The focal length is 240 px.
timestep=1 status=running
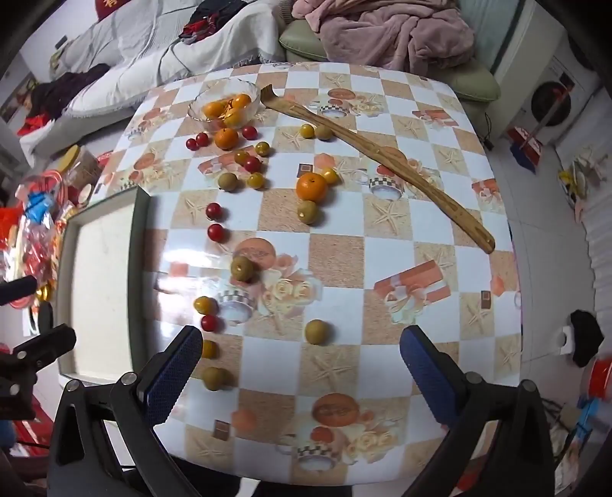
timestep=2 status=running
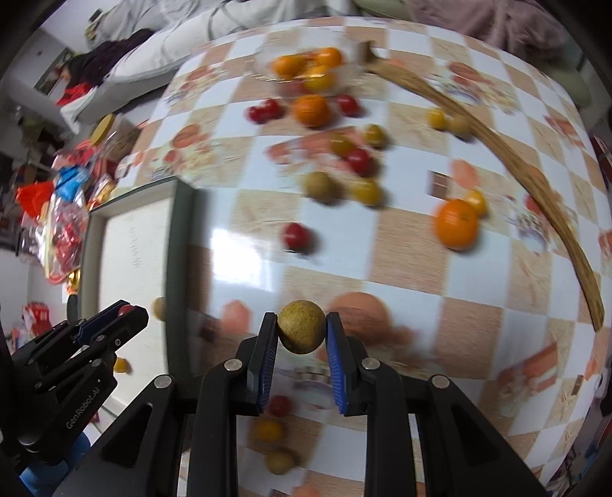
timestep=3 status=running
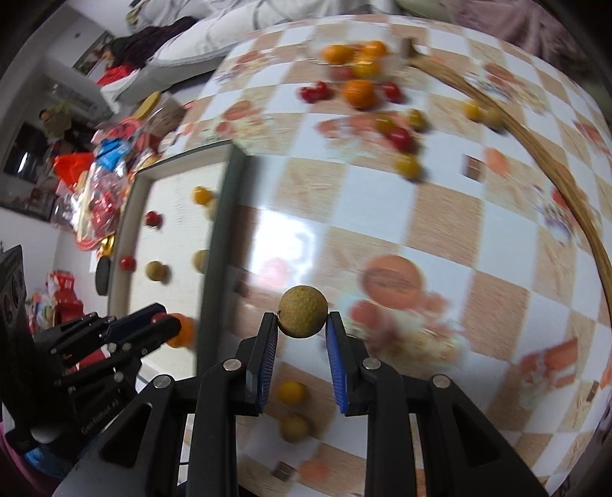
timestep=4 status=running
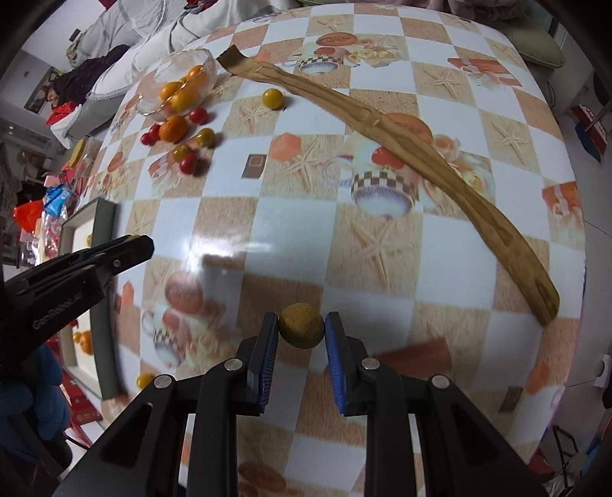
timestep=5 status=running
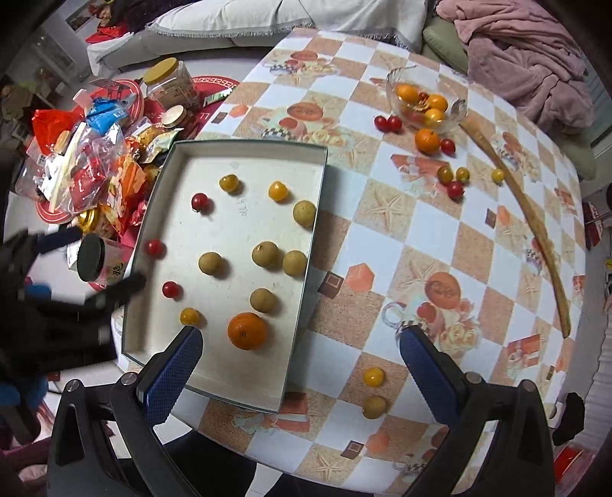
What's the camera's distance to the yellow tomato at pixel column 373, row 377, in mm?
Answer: around 214 mm
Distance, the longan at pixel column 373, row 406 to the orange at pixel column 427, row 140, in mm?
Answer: around 324 mm
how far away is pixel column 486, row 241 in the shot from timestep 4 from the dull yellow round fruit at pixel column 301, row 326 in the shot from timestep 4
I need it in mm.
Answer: around 144 mm
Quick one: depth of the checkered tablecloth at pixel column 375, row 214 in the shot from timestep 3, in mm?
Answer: around 191 mm
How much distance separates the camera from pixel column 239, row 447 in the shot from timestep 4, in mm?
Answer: around 170 mm
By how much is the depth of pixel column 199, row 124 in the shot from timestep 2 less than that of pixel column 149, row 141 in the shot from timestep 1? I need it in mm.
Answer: 104 mm
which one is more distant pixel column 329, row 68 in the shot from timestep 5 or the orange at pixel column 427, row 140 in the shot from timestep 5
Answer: pixel column 329, row 68 in the shot from timestep 5
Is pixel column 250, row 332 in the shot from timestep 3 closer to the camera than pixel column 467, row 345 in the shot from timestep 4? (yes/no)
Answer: no
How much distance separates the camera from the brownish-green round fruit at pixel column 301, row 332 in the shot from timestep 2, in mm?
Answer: around 105 mm
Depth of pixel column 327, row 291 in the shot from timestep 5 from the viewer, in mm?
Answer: around 250 mm
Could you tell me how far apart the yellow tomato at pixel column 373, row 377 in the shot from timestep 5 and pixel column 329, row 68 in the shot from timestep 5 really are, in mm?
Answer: around 468 mm
